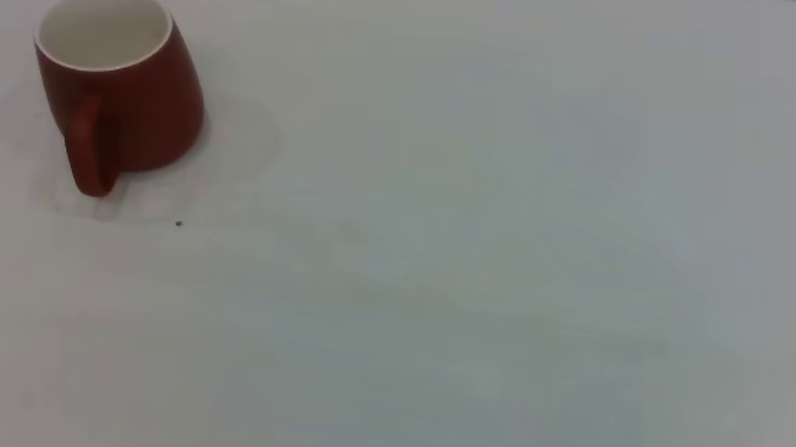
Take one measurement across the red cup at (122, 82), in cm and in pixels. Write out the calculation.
Actual size ≈ 8.8 cm
Edges: (51, 107), (190, 59)
Size in pixels = √((190 - 51)² + (107 - 59)²) = 147 px
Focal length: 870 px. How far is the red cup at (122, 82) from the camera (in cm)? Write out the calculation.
Depth = focal length · actual size / size in pixels = 870 · 8.8 / 147 = 52.1 cm
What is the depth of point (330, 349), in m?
0.514
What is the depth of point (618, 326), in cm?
53.0
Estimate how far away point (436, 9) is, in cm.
67.4
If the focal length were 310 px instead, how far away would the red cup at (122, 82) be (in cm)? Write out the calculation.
Depth = focal length · actual size / size in pixels = 310 · 8.8 / 147 = 18.6 cm
